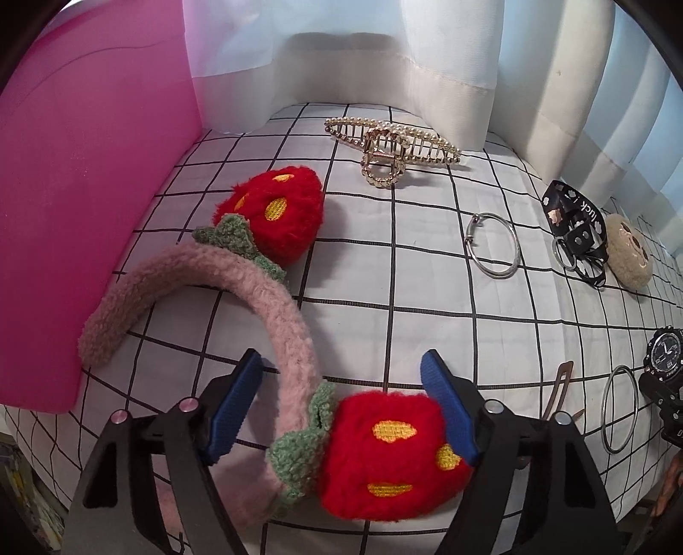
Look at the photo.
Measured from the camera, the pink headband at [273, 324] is 9.7 cm away.
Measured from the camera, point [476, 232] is 15.8 cm away.
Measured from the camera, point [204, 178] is 18.3 cm away.
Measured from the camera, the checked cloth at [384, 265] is 14.5 cm away.
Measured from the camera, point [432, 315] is 13.1 cm away.
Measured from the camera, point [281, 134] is 20.9 cm away.
